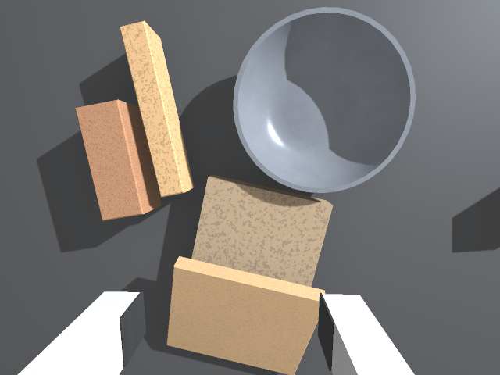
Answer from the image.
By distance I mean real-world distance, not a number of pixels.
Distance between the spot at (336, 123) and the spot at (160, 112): 121 mm
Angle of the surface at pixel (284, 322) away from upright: 72°
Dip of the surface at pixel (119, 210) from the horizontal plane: 0°
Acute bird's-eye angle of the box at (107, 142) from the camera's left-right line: 80°
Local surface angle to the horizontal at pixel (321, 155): 29°
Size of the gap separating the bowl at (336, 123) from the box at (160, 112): 43 mm
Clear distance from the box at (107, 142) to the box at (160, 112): 10 mm
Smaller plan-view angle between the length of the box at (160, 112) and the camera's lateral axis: 79°
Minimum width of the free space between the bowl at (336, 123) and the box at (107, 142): 70 mm
